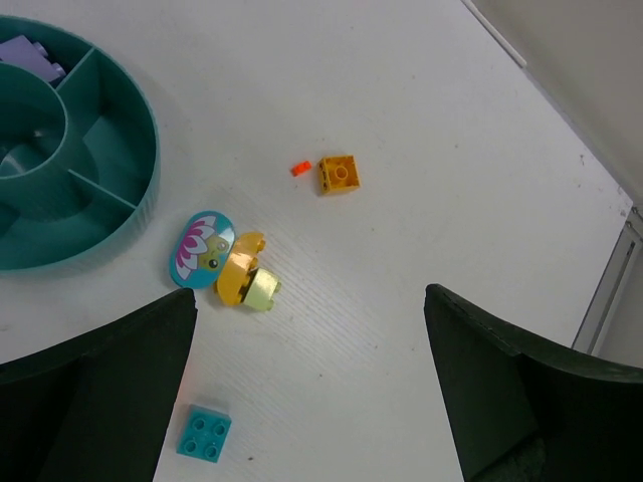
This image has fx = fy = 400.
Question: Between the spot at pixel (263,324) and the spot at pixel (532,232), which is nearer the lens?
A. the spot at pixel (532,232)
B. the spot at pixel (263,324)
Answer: B

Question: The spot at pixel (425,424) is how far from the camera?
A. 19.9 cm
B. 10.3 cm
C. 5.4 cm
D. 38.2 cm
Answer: D

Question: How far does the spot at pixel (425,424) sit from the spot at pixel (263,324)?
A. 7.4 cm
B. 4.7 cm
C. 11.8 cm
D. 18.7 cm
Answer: D

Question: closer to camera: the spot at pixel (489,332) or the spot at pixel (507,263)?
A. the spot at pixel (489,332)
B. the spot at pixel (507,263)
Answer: A

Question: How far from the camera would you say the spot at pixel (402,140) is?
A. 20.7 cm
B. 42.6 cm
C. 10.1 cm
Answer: B

